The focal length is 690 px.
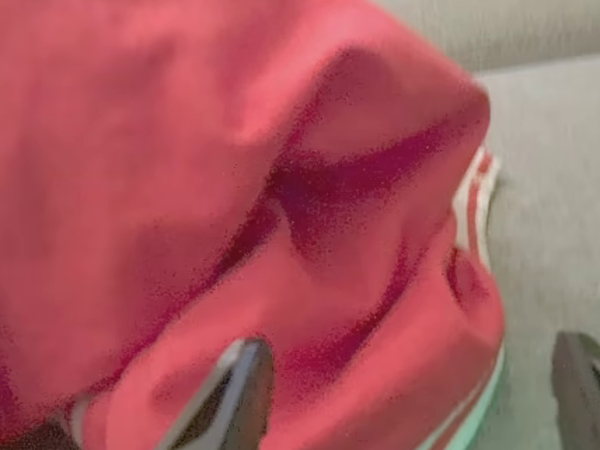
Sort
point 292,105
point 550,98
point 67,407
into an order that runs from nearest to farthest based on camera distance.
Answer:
1. point 292,105
2. point 67,407
3. point 550,98

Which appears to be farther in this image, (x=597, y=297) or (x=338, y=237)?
(x=597, y=297)

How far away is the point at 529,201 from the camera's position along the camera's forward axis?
0.710 feet

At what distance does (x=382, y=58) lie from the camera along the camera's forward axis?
14.2cm

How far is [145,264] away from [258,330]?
0.086ft

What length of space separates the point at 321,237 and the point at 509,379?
0.185 ft

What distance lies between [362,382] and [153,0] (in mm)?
87

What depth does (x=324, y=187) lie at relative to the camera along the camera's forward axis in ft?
0.505

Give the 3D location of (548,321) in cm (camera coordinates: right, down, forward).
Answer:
(6.4, 2.4, 16.9)

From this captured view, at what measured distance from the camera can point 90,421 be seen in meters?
0.148

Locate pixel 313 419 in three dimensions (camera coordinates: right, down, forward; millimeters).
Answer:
(2, 37, 128)

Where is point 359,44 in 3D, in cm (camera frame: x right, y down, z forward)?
(1.2, -3.5, 13.9)

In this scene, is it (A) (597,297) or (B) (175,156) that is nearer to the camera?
(B) (175,156)

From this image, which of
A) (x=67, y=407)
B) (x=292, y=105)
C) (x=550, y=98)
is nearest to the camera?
(x=292, y=105)

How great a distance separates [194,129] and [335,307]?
0.044 m

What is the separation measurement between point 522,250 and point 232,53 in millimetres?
101

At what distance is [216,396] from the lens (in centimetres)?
9.5

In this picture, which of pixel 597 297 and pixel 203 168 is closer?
pixel 203 168

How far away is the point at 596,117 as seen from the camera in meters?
0.258

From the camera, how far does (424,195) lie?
0.157 m

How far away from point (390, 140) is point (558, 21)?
0.373 meters

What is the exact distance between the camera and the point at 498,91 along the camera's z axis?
30.2 centimetres

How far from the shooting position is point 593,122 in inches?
10.01
